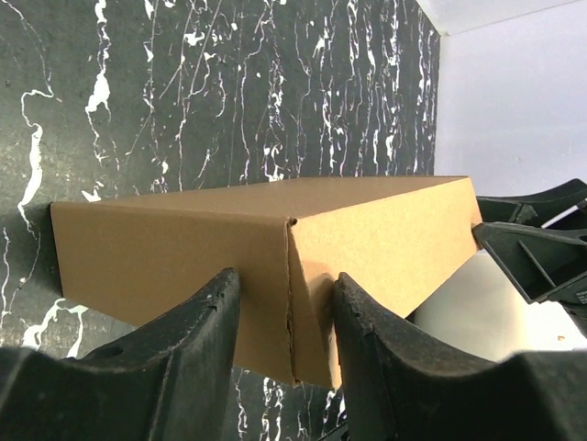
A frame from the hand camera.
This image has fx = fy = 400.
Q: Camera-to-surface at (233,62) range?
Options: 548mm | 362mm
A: 362mm
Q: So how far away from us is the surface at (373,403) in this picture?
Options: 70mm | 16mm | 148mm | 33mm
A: 70mm
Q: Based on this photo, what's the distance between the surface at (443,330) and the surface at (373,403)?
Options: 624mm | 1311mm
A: 624mm
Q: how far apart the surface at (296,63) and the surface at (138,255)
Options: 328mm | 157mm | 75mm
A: 328mm
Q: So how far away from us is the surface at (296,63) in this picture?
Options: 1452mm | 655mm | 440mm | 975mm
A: 440mm
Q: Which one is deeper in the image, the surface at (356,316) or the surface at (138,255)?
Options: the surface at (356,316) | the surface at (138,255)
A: the surface at (138,255)
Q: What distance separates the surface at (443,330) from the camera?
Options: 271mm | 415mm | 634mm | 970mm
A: 634mm
